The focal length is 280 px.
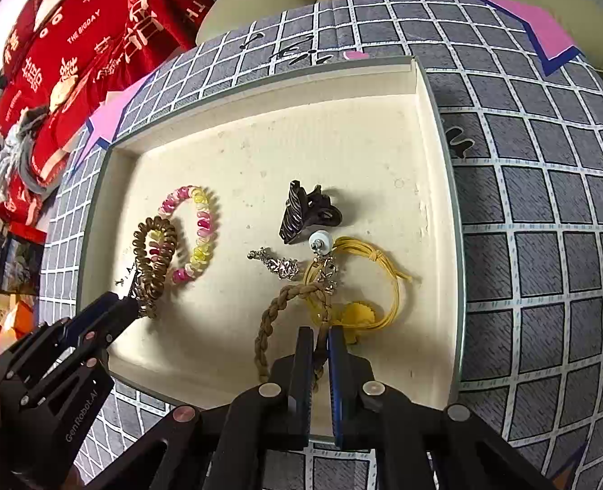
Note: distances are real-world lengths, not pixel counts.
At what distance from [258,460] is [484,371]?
0.126 metres

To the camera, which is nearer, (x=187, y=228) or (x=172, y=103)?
(x=187, y=228)

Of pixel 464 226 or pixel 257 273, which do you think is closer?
pixel 464 226

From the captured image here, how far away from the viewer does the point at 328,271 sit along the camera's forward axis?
5.79 inches

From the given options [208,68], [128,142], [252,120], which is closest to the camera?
[252,120]

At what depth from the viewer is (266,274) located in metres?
0.164

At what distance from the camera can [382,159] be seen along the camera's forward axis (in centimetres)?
15.8

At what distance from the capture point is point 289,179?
175 millimetres

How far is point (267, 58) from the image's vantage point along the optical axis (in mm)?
221

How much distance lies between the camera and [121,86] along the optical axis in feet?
2.234

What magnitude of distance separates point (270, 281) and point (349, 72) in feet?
0.466

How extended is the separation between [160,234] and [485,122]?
0.804ft

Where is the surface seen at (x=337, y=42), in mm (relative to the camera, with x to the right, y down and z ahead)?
(29, -182, 199)

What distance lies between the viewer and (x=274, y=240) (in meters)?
0.167

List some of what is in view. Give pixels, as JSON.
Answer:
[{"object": "braided brown band", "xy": [280, 315]}]

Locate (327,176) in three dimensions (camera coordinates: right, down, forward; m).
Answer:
(0.016, -0.042, 0.166)

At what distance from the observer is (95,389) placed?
93mm

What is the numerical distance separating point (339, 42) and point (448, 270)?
21.4 cm
